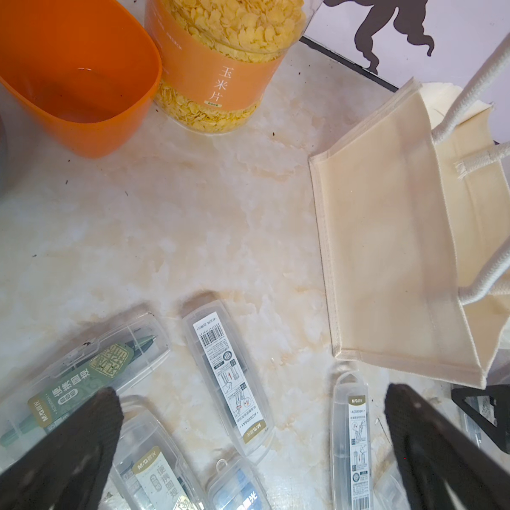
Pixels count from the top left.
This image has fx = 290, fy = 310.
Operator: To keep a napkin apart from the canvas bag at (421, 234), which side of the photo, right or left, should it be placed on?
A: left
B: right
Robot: A: left
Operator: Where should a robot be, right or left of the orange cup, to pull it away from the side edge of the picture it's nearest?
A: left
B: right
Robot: B: right
